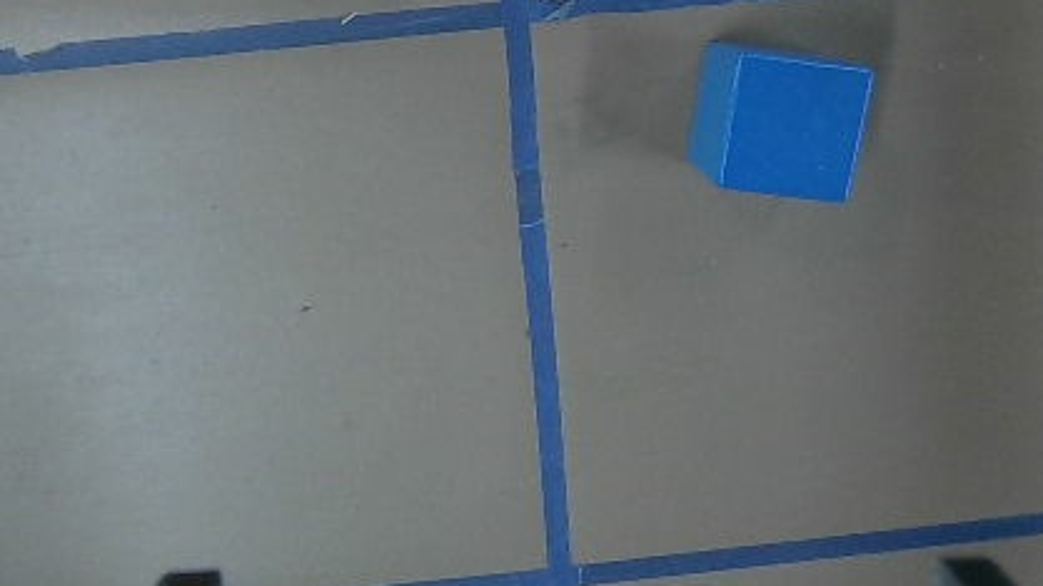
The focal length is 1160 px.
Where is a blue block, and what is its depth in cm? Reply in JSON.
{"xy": [782, 120], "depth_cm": 40.9}
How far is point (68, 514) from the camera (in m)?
0.476
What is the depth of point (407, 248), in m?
0.462
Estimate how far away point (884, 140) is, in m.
0.463
